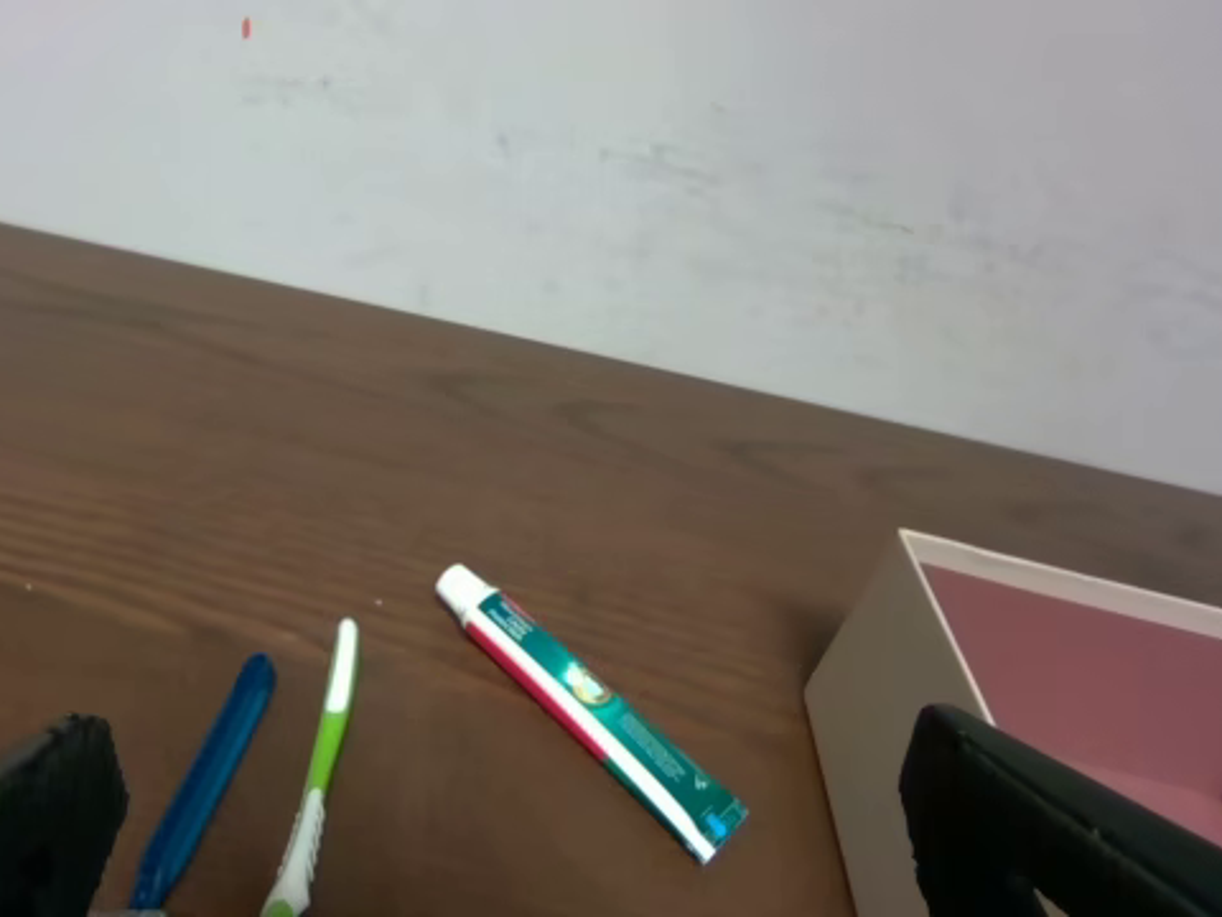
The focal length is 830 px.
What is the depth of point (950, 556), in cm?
30.7
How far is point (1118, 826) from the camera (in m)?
0.062
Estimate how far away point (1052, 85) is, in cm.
49.9
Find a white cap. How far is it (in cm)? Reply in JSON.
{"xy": [462, 587], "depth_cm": 34.2}
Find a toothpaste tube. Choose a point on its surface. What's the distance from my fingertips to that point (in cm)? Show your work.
Where the fingertips would meet: pixel (484, 753), depth ≈ 9.5 cm
Toothpaste tube: pixel (693, 803), depth ≈ 28.5 cm
Forward = object depth − fingertip depth = 28.5 − 9.5 = 19.0 cm
Right of the fingertips ≈ 7.0 cm
Down from the fingertips ≈ 8.5 cm
Distance = √(forward² + right² + down²) = √(19.0² + 7.0² + 8.5²) = 22.0 cm
